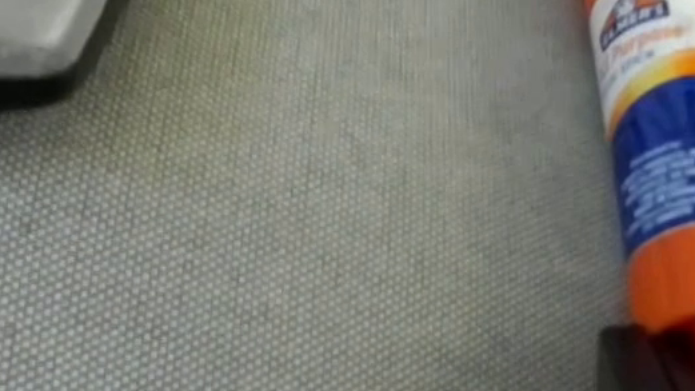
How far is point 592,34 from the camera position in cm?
20.9

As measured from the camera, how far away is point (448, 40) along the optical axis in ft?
0.682

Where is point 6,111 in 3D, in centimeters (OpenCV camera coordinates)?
(-5.1, -1.2, 15.9)

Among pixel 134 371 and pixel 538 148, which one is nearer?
pixel 134 371

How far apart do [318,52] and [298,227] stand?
0.041 meters

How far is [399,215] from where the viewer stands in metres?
0.179

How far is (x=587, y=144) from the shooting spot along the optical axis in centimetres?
19.8

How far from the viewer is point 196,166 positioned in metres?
0.176

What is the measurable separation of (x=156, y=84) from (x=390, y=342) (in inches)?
2.48

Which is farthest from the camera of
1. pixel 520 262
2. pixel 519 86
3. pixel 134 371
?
pixel 519 86

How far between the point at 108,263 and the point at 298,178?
1.42 inches

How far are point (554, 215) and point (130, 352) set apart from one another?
8.2 centimetres

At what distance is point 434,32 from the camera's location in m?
0.208

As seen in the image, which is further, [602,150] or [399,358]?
[602,150]

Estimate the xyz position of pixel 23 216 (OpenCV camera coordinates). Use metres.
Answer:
(-0.051, 0.004, 0.165)

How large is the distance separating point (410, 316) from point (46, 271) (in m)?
0.059

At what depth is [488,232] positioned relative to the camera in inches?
7.09

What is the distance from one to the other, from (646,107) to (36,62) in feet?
0.344

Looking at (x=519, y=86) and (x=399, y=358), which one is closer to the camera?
(x=399, y=358)

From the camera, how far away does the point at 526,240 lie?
0.595ft

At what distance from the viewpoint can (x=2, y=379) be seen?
15.4 cm

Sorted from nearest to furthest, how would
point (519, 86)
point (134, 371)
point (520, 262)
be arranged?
1. point (134, 371)
2. point (520, 262)
3. point (519, 86)

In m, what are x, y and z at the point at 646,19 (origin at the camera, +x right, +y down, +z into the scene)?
(0.060, -0.035, 0.193)
